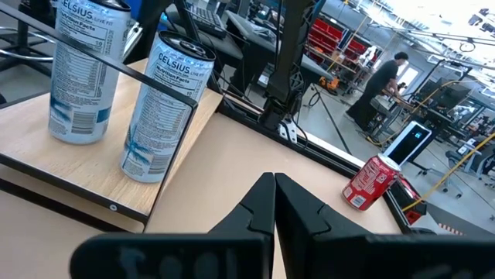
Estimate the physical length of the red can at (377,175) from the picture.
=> 5.0 inches.
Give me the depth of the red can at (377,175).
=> 20.0 inches.
